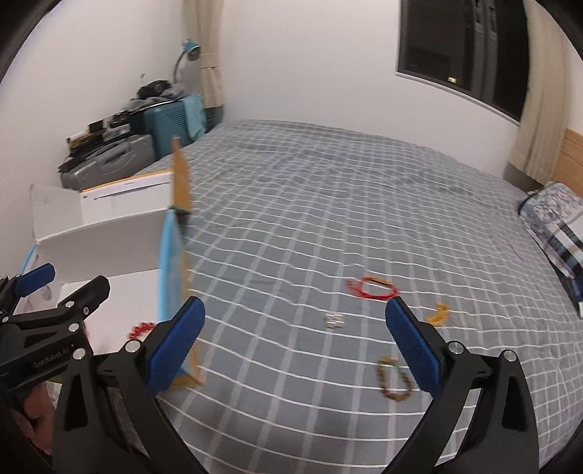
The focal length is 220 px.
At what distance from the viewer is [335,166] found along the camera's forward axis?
0.832 meters

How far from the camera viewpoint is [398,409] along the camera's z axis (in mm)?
203

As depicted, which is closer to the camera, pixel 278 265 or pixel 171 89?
pixel 278 265

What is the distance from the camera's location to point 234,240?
446 millimetres

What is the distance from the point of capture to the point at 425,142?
0.972 m

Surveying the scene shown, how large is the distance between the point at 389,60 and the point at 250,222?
105.4cm

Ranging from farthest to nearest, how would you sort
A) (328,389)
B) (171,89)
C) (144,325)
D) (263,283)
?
1. (171,89)
2. (263,283)
3. (144,325)
4. (328,389)

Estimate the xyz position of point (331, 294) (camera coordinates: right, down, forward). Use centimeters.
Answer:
(5.4, 9.1, 35.4)

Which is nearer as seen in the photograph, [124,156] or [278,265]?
[278,265]

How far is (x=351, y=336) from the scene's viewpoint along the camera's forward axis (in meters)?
0.295

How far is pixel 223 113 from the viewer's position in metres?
1.189

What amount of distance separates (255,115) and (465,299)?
1296 mm

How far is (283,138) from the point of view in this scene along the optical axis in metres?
0.985

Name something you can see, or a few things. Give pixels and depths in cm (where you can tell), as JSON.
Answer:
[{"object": "brown bead bracelet", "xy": [395, 379]}, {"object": "red cord bracelet", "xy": [372, 287]}, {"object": "bedspread", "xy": [364, 204], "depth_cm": 62.4}]

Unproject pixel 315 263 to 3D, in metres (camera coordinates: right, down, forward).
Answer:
(0.033, 0.048, 0.408)

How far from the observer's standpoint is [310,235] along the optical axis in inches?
18.85

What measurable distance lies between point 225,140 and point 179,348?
1071mm

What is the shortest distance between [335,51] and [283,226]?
99.9 centimetres
